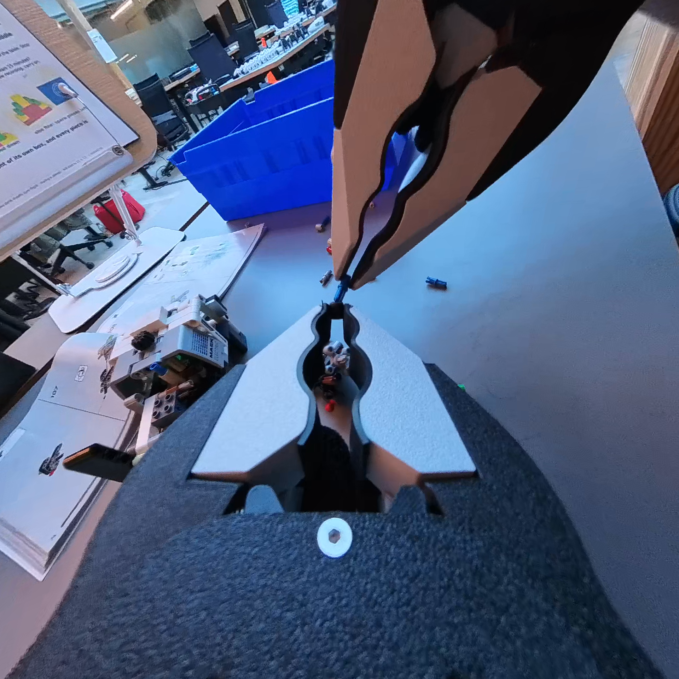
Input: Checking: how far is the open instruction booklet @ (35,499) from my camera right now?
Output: Roughly 22.9 cm from the viewpoint.
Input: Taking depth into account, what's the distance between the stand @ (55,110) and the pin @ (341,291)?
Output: Straight line: 46.4 cm.
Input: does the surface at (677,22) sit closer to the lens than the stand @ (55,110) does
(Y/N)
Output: Y
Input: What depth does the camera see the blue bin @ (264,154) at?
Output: Somewhere near 33.4 cm.
